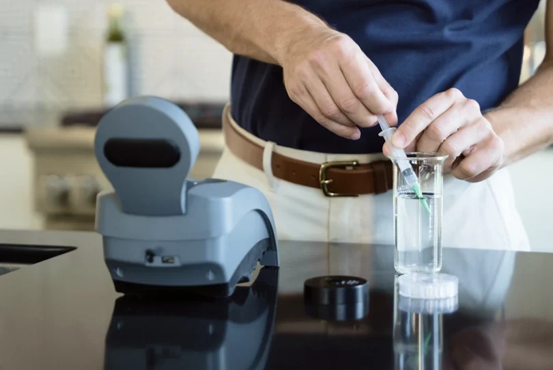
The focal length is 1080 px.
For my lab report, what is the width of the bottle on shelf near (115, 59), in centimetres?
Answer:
I'd put it at 6.7 cm.
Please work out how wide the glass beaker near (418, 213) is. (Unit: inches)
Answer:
Something like 2.0 in.
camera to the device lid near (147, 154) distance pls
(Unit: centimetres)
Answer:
Maybe 100.1 cm.
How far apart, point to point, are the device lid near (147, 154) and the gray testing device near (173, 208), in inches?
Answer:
About 2.5 in.
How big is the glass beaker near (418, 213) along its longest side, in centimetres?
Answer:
close to 13.0 cm
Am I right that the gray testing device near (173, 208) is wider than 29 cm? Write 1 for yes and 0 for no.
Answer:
0
